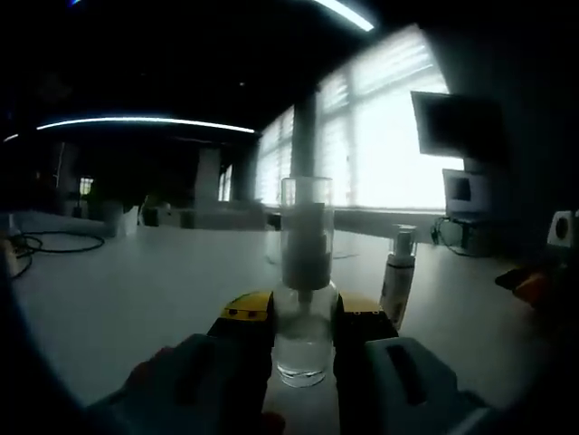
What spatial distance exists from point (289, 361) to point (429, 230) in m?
1.426

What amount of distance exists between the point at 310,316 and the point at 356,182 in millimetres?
1850

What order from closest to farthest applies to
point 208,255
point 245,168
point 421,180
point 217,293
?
point 217,293 → point 208,255 → point 421,180 → point 245,168

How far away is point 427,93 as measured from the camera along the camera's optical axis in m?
0.722

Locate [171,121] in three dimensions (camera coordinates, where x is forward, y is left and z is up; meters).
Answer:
(2.897, 2.409, 1.691)

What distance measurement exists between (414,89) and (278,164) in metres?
2.643

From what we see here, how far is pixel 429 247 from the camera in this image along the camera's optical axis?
0.652 metres

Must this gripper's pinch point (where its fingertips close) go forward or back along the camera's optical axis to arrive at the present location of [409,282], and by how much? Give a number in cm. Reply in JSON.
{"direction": "forward", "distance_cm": 4.1}

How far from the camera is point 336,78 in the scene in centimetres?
209.1

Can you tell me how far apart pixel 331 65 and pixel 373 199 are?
2.057m

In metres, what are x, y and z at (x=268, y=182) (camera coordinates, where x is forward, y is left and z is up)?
(3.762, 0.536, 0.523)

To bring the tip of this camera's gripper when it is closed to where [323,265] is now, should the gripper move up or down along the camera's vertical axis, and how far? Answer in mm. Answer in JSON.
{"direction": "up", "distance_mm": 25}

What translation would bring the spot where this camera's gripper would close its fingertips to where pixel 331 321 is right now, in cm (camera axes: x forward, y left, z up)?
(-3.9, -2.1, -0.7)

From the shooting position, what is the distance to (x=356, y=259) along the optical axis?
0.514 m

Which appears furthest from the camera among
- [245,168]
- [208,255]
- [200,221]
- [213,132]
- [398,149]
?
[245,168]

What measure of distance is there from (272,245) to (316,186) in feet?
2.084

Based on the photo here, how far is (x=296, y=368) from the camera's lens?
88 mm

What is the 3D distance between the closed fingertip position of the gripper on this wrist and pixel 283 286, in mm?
38

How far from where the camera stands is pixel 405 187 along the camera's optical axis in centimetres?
134.6

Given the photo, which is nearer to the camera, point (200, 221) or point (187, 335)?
point (187, 335)

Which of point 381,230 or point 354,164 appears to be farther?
point 354,164

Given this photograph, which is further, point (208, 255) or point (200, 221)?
point (200, 221)

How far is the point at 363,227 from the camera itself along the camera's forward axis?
1706mm

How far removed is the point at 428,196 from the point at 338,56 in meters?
2.249

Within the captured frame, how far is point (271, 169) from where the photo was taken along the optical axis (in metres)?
3.675

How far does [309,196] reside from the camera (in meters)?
0.078

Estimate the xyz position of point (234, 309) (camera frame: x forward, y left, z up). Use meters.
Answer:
(0.087, 0.031, -0.052)
